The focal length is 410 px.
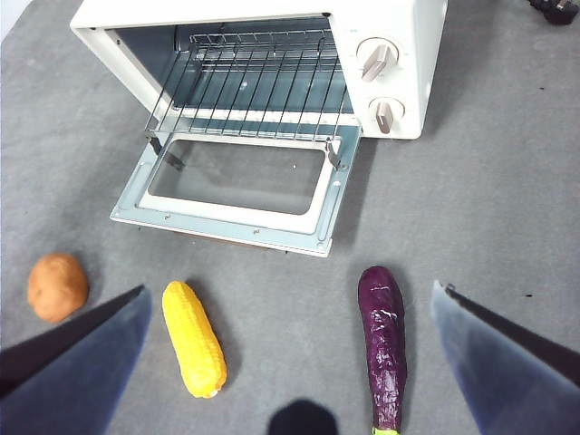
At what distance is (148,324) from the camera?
9.8 centimetres

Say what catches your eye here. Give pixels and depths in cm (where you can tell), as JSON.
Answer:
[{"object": "eggplant", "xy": [384, 344], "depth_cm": 36.6}, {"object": "corn", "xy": [193, 337]}, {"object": "knobs", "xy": [377, 60], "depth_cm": 34.9}, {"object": "table", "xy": [508, 227], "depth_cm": 41.2}, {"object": "oven door", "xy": [236, 186], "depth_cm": 53.6}, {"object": "wire rack", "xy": [255, 85]}]

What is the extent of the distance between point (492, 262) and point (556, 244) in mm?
60

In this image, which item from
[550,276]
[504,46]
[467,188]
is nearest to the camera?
[550,276]

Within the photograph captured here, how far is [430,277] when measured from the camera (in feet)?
1.36

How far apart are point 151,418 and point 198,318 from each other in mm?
343

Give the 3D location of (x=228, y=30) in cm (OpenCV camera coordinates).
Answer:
(-9.5, -25.9, 57.2)

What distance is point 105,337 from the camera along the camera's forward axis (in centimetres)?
8.3

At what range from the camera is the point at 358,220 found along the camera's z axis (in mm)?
464

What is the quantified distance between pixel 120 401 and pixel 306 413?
0.35 metres

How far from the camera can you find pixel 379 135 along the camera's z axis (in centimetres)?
46.4

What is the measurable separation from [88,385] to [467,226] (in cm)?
41.3

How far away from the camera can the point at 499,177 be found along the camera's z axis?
0.44 meters

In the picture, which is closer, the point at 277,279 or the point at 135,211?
the point at 277,279

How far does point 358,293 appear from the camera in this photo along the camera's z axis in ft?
1.35

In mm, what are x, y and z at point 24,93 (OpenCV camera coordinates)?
(-509, -229, 765)

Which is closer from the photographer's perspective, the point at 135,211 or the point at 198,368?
the point at 198,368

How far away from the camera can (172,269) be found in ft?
1.67
